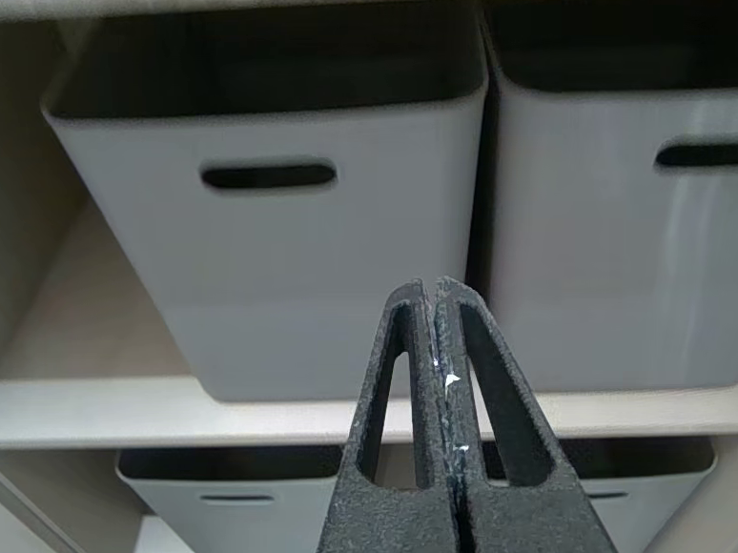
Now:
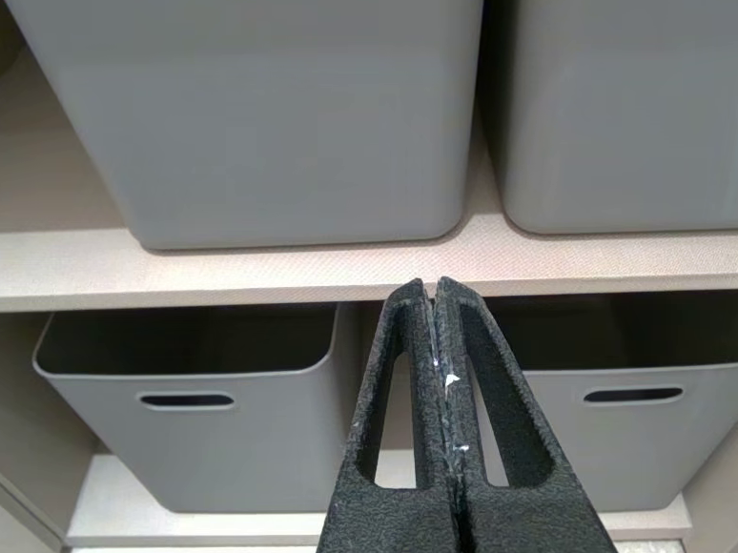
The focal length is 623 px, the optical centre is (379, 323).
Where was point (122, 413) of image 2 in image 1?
[185, 507]
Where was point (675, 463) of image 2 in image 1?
[632, 536]
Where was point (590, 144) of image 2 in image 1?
[546, 344]
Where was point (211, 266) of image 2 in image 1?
[263, 414]
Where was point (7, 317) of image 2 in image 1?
hidden
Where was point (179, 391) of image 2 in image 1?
[231, 491]
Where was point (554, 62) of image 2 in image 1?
[517, 303]
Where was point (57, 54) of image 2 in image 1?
[168, 302]
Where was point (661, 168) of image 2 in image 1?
[599, 356]
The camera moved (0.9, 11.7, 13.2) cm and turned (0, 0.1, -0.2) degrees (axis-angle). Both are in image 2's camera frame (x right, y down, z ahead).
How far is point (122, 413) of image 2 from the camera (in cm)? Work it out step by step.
In image 1: (185, 507)
Lens distortion: small
With the camera's turn undone = (185, 507) rotated by (0, -0.1, 0.2) degrees = (183, 506)
Parallax in y = 506 - 413 = 93 px
Pixels from centre = 506 - 323 = 183 px
Depth = (focal length × move down - pixels from centre × move ahead) / parallax = (623 × 11.7 - 183 × 13.2) / 93 = (7289.1 - 2415.6) / 93 = 4873.5 / 93 = 52.4 cm
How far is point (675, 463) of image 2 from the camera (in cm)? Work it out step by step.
In image 1: (632, 536)
Lens distortion: small
With the camera's turn undone = (632, 536) rotated by (0, -0.1, 0.2) degrees = (630, 537)
Parallax in y = 537 - 463 = 74 px
Pixels from centre = 537 - 323 = 214 px
Depth = (focal length × move down - pixels from centre × move ahead) / parallax = (623 × 11.7 - 214 × 13.2) / 74 = (7289.1 - 2824.8) / 74 = 4464.3 / 74 = 60.3 cm
